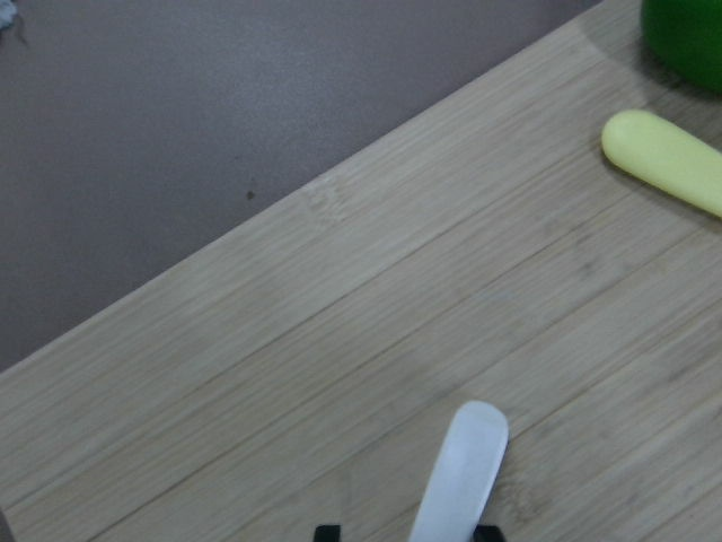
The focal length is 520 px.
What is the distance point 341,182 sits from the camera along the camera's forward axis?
18.6cm

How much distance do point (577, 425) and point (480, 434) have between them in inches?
1.34

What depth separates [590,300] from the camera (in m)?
0.17

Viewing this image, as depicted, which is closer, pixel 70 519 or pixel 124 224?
pixel 70 519

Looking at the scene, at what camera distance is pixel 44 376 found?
17.8 cm

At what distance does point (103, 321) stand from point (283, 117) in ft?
0.33

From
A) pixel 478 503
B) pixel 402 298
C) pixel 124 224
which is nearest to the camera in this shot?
pixel 478 503

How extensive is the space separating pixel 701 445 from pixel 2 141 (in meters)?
0.28

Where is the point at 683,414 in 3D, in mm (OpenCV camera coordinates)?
(103, 47, 166)

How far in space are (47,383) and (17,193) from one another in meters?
0.08

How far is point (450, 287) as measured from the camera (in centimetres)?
17.7

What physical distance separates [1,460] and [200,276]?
0.292 feet

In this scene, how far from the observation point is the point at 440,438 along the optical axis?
0.552ft

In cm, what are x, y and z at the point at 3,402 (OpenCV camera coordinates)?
(-12.2, 4.5, 17.7)

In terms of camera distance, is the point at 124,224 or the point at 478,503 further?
the point at 124,224

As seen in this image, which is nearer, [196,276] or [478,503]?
[478,503]

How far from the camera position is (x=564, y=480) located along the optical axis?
16.4cm

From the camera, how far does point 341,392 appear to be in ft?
0.56

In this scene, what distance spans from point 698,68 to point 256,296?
164mm

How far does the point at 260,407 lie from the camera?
6.79 inches

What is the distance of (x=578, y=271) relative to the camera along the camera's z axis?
0.578 ft

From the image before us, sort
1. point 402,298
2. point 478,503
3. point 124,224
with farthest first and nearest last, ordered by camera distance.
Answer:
point 124,224, point 402,298, point 478,503

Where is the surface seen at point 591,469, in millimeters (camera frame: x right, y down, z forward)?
(72, 63, 165)
